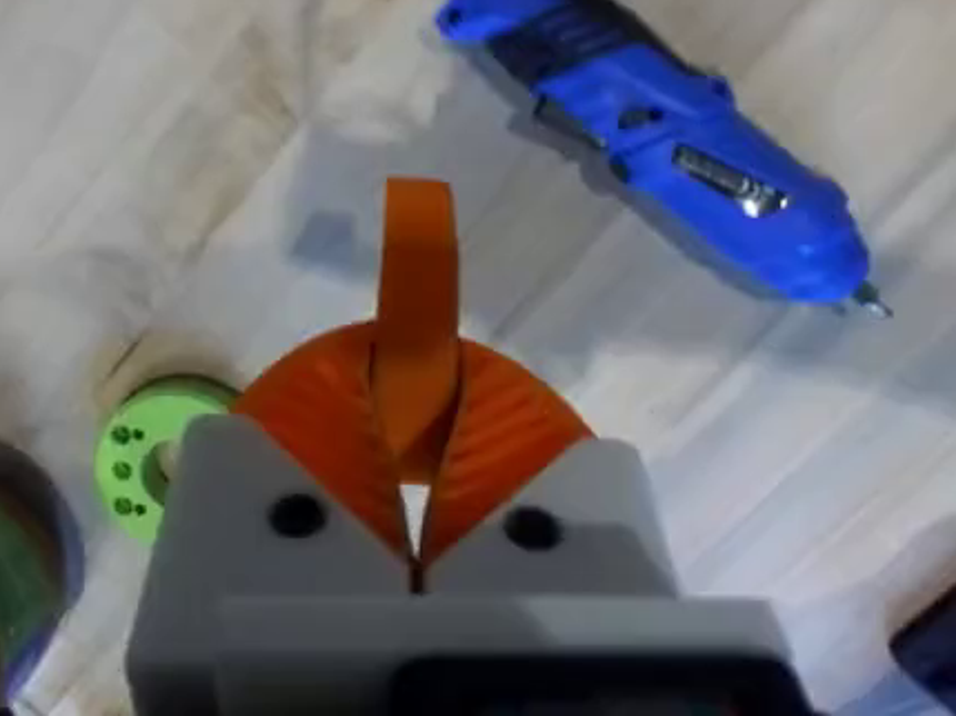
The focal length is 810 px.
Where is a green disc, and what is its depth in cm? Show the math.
Pixel: (136, 448)
Opposite edges: (112, 514), (189, 376)
Span in the image = sqrt((189 - 112)^2 + (514 - 376)^2) = 158 px
Actual span: about 8.3 cm
Depth = focal length * actual span / span in the image = 810 * 8.3 / 158 = 42.6 cm
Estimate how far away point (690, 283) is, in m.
0.373
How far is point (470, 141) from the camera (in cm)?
36.8
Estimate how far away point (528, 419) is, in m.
0.149
